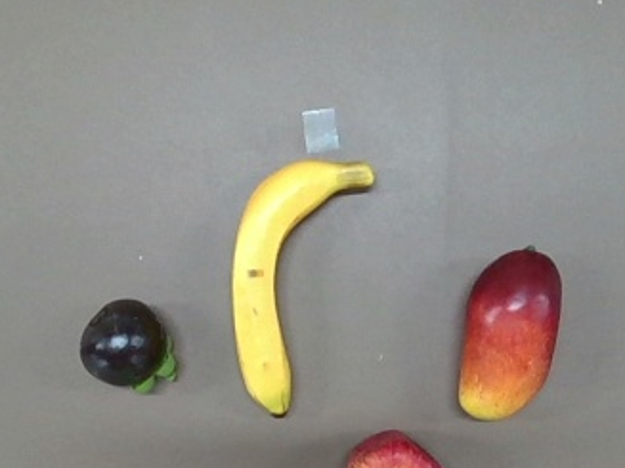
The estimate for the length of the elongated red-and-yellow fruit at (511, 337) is 0.12 m.
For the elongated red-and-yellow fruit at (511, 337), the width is 0.06 m.
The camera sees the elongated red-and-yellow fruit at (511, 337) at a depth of 0.49 m.
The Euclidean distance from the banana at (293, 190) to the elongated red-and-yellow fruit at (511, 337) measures 0.18 m.
